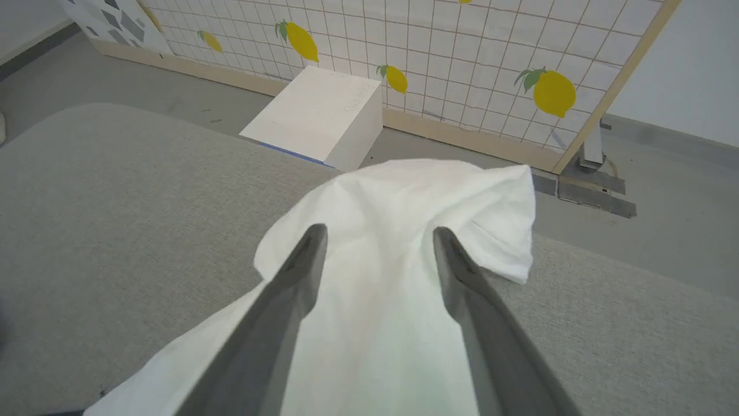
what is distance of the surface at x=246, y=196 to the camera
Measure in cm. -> 25.0 cm
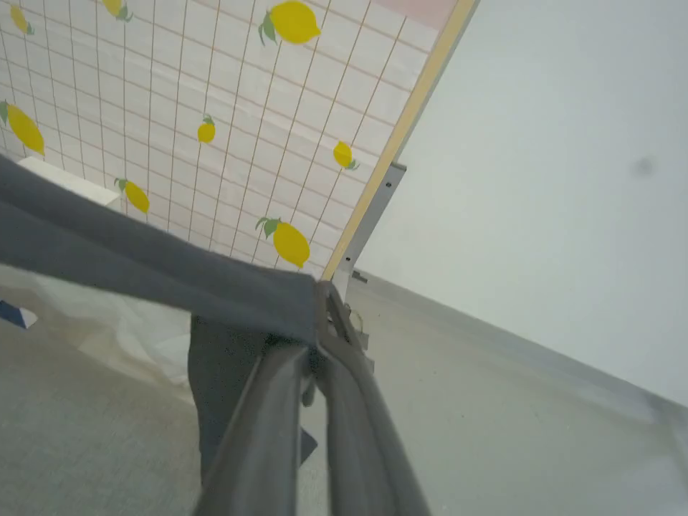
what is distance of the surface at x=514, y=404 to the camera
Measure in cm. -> 93.5 cm
